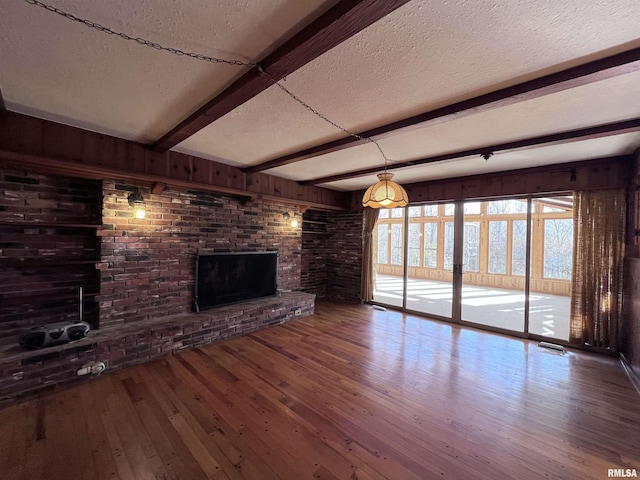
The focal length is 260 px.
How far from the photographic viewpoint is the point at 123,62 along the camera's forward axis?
1.63 m

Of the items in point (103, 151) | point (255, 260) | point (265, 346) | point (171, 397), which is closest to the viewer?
point (171, 397)

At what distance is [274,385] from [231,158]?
2842 millimetres

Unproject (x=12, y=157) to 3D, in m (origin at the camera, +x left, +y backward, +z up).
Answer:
(2.69, -2.31, 0.72)

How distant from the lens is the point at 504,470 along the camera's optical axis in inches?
66.1

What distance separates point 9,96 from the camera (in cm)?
206

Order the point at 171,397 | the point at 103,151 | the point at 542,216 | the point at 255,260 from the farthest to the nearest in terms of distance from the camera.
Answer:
the point at 542,216
the point at 255,260
the point at 103,151
the point at 171,397

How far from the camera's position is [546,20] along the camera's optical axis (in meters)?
1.24

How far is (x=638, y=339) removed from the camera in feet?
9.00

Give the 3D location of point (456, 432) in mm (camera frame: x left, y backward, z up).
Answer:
(-1040, -2012, -1466)

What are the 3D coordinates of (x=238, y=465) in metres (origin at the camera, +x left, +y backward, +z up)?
(0.52, -1.69, -1.44)

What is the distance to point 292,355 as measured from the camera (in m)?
3.28

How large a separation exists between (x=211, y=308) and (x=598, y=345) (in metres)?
5.31

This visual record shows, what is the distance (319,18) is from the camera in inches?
48.8

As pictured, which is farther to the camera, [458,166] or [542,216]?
[542,216]

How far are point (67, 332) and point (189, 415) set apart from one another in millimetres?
1599

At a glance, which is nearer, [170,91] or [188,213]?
[170,91]

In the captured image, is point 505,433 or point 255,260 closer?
point 505,433

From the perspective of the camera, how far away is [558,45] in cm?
140

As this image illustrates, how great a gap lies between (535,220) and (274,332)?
6225 millimetres

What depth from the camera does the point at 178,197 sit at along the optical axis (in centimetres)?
372

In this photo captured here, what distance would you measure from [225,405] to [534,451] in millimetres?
2348

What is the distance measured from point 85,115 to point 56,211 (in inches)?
50.4
